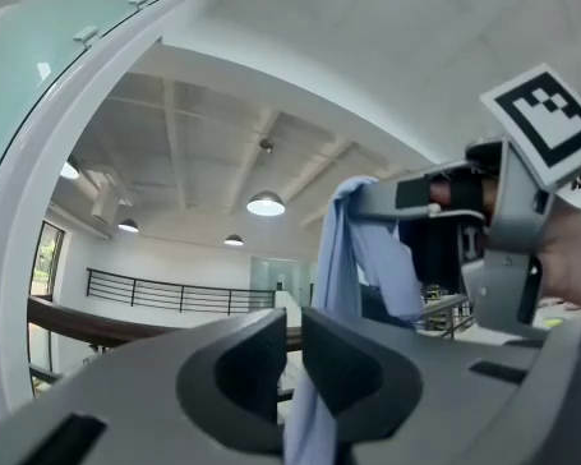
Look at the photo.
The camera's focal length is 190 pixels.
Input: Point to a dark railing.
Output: (x=170, y=291)
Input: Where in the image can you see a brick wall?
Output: No brick wall in view, so I can't say.
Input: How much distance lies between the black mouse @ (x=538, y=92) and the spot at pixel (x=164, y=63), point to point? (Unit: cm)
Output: I can't tell, because I don't see any black mouse.
